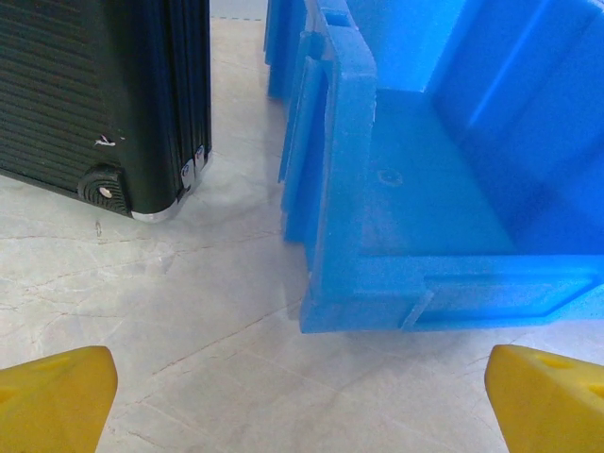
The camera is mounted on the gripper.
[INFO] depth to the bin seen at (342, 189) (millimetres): 116
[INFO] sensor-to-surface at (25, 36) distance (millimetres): 114
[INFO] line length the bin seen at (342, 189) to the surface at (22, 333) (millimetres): 140
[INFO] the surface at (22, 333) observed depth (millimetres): 148
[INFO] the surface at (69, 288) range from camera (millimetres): 163
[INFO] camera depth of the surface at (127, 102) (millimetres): 127
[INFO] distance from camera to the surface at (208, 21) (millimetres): 151
